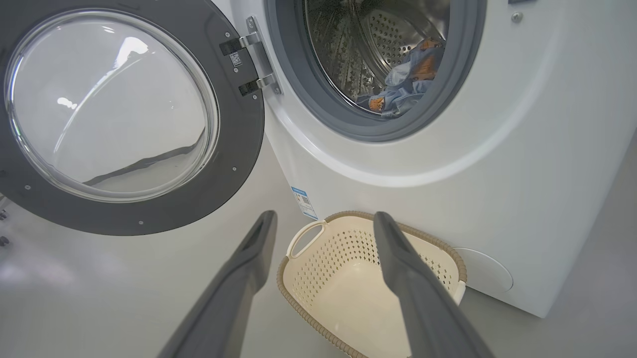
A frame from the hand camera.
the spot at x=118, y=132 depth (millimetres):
397
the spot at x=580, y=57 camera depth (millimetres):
183
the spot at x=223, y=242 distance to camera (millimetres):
799
